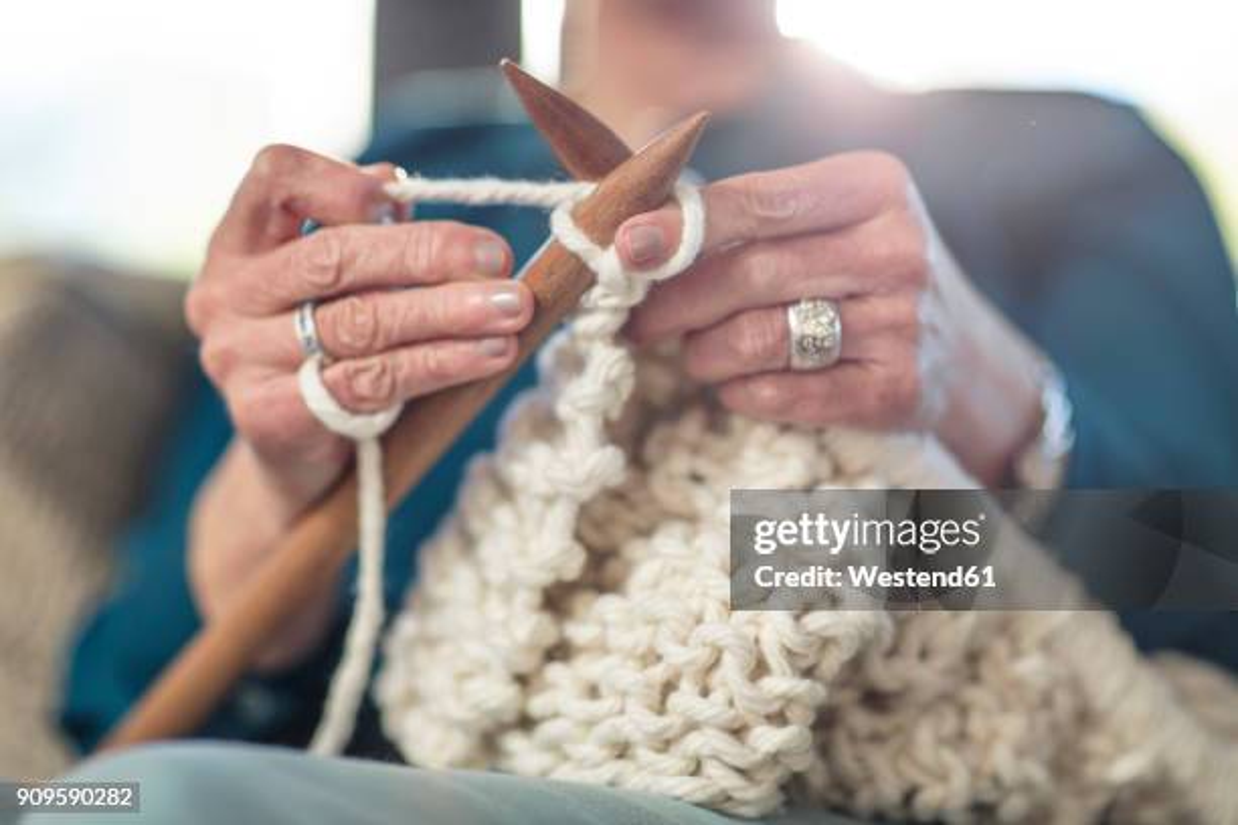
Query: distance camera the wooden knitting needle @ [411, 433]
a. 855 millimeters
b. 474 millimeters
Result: b
